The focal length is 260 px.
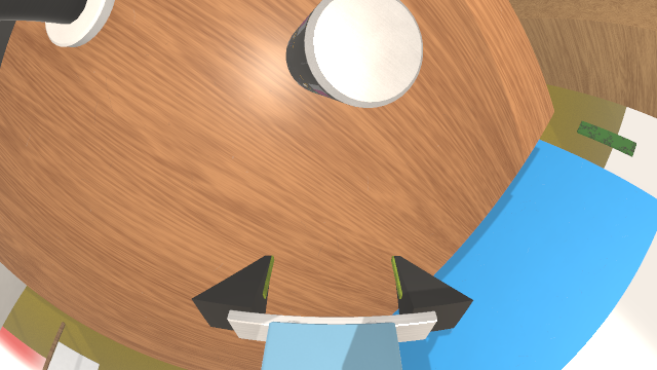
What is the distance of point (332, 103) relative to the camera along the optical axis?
242 millimetres

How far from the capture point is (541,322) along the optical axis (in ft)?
0.983

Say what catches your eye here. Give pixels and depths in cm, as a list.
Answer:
- can [356,51]: 12.4 cm

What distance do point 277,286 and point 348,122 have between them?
230mm

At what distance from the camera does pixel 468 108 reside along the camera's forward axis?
28.6 centimetres

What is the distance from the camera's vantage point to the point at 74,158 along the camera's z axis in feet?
0.599

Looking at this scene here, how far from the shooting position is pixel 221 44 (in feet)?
0.629

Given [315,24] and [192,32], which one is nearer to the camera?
[315,24]

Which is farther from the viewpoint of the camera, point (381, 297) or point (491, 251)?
point (491, 251)

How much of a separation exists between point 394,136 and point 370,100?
146mm

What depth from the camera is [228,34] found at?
190 mm

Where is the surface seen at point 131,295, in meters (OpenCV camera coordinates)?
(-0.287, 0.161, 0.270)

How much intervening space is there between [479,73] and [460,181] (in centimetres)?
15.3

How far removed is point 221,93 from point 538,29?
1.588 metres

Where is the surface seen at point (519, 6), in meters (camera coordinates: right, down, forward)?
(1.135, -1.056, 0.941)

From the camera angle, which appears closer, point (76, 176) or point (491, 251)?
point (76, 176)

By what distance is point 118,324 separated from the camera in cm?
28.5

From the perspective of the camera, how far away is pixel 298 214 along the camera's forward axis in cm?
28.4
